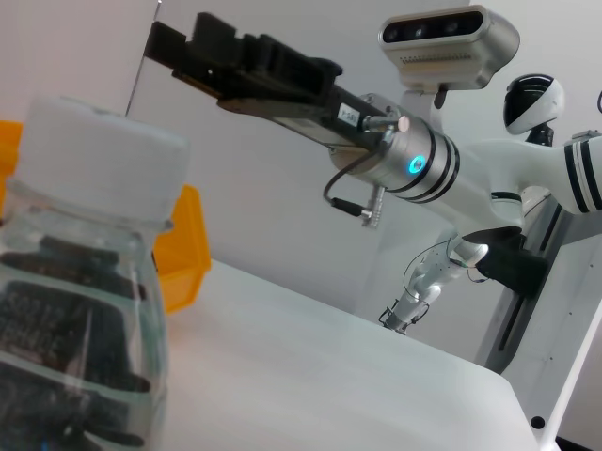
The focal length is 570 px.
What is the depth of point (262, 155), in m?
0.796
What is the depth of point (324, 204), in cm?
78.7
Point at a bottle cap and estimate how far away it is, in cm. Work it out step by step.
Location: (92, 159)
Edge pixels: (85, 208), (116, 115)
Size in the image = √((116 - 85)² + (208 - 115)²) = 98 px
Actual size ≈ 1.8 cm
Depth = focal length · actual size / size in the image = 570 · 1.8 / 98 = 10.5 cm
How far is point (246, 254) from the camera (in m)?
0.808
